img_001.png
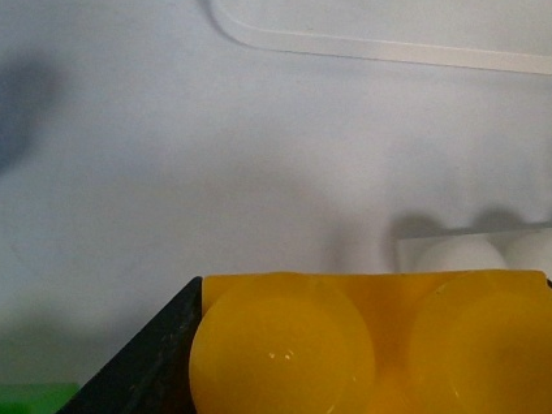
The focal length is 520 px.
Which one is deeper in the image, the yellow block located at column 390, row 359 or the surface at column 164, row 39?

The surface at column 164, row 39, it's more distant.

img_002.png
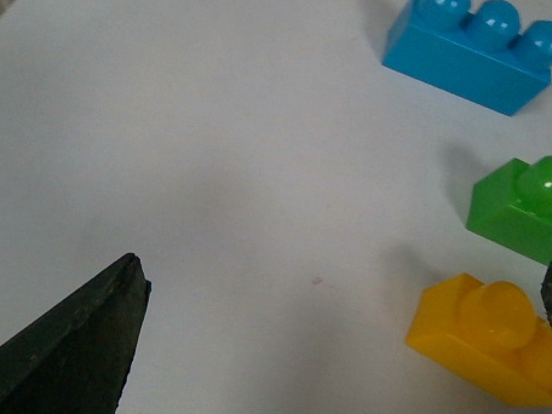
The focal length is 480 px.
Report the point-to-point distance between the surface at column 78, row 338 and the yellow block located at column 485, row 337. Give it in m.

It's about 0.162 meters.

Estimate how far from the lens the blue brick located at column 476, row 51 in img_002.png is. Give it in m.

Estimated at 0.267 meters.

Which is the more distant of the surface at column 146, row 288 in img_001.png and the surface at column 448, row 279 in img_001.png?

The surface at column 146, row 288 in img_001.png is deeper.

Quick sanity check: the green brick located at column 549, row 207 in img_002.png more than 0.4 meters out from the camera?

nope

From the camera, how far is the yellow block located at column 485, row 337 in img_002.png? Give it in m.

0.188 meters or so.

